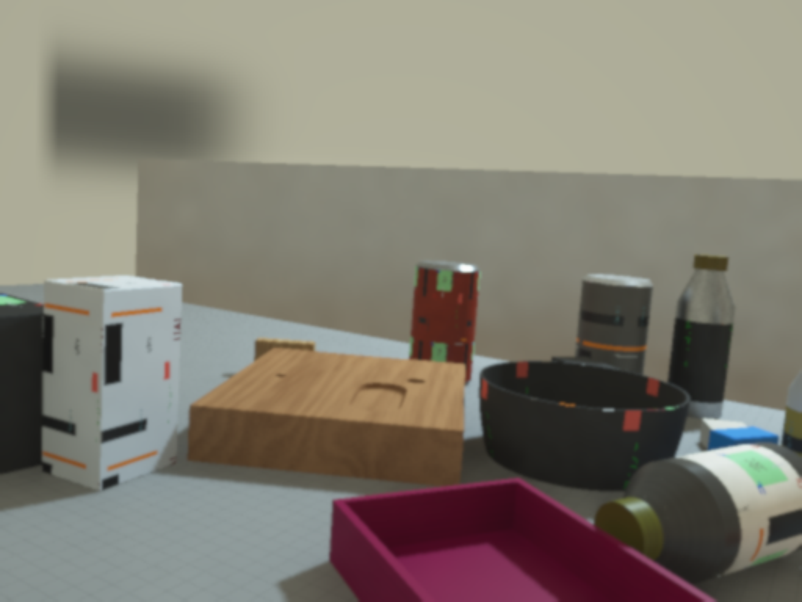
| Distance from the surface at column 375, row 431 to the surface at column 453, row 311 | 27.1 centimeters |
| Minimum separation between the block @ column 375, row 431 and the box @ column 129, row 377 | 0.9 centimeters |
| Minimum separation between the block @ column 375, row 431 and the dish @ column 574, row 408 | 1.1 centimeters |
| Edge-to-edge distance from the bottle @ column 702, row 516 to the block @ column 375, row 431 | 10.9 centimeters |
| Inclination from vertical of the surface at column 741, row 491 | 44 deg |
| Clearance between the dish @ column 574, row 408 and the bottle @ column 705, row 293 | 12.5 centimeters |
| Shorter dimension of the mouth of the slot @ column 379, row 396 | 3.6 centimeters |
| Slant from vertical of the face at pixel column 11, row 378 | 0 deg |
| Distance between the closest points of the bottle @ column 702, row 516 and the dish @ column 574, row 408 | 5.1 centimeters |
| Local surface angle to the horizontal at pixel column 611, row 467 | 77 deg |
